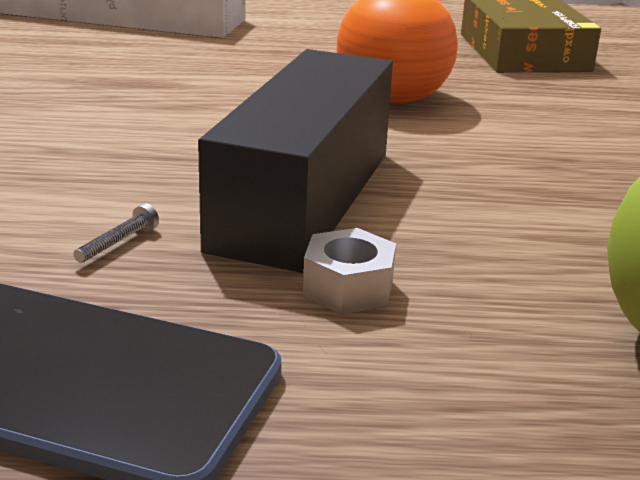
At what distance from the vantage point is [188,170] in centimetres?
45.3

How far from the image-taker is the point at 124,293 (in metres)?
0.35

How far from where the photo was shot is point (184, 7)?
64.0 cm

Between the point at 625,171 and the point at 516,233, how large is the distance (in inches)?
3.84

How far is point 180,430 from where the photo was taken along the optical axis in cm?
27.4

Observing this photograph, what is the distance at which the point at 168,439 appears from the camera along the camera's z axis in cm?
27.0

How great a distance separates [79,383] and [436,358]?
118mm

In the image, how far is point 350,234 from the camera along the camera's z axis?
14.38 inches

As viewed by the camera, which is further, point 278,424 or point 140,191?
point 140,191

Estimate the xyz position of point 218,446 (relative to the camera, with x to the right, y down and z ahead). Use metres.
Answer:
(-0.029, 0.058, 0.269)

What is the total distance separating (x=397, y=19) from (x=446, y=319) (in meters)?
0.22

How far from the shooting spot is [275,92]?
408 millimetres

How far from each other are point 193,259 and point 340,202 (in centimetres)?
6.9

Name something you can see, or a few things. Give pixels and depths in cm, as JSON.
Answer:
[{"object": "box", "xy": [531, 35], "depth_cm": 59.3}, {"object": "bolt", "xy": [138, 222], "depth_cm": 38.9}]

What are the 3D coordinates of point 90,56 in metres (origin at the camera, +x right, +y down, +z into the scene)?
(-0.145, -0.116, 0.600)

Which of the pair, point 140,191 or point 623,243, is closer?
point 623,243

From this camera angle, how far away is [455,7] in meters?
0.74

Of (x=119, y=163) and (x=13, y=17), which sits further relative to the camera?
(x=13, y=17)
